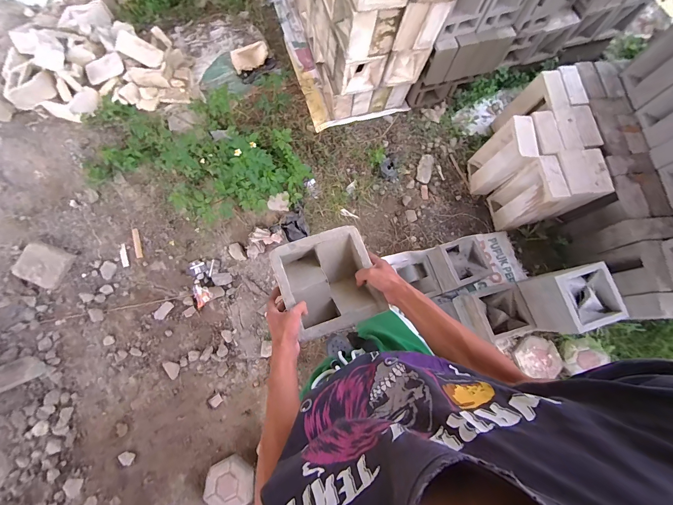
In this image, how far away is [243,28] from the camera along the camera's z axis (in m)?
1.775

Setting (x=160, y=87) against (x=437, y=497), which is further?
(x=160, y=87)

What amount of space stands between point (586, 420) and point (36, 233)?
218.6 centimetres

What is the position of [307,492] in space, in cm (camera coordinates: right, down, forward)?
(-2.4, 19.4, 24.7)

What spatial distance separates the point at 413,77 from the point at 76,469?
7.848 ft

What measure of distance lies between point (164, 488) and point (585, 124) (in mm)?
2436

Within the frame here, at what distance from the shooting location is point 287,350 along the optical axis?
0.538 metres

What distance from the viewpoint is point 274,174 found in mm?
1452

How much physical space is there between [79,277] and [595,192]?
244.2 cm

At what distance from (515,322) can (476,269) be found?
0.881 ft

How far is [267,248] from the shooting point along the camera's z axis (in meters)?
1.571

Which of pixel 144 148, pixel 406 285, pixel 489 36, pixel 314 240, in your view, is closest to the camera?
pixel 406 285

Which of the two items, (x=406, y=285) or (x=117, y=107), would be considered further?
(x=117, y=107)

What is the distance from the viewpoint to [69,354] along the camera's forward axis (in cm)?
149.1

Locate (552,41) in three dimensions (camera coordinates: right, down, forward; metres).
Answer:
(1.094, -1.069, 1.544)

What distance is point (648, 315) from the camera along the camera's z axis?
1172 millimetres

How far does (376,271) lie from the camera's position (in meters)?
0.604

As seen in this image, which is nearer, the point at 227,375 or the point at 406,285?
the point at 406,285

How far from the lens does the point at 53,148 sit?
4.991 feet

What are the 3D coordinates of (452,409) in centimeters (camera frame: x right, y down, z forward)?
(10.6, 14.4, 28.0)

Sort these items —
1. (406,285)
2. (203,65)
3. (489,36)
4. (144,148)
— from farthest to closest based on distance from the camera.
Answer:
(203,65) > (144,148) > (489,36) > (406,285)

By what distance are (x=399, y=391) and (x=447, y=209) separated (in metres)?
1.450

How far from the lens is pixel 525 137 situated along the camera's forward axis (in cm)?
130.6
